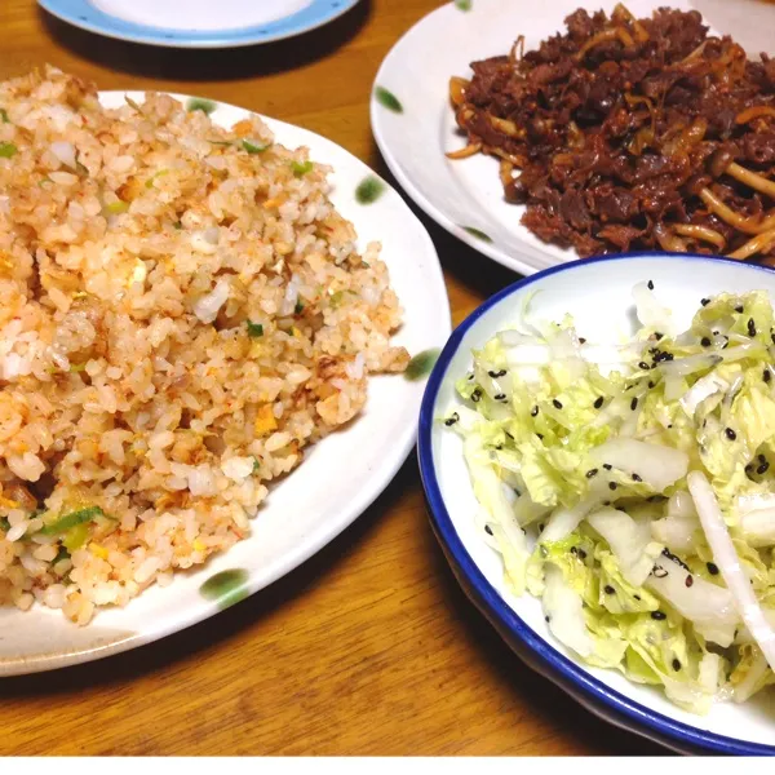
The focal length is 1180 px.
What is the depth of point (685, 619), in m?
0.335
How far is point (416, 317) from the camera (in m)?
0.432
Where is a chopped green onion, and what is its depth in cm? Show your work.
Position in the image: (71, 521)
Opposite edges: (40, 534), (101, 509)
Apparent size = √((101 − 40)² + (534 − 509)²) = 66 px
True size ≈ 2.0 cm
Distance from the camera = focal length × true size / apparent size = 1180 × 2.0 / 66 = 35.8 cm
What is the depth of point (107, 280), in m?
0.385
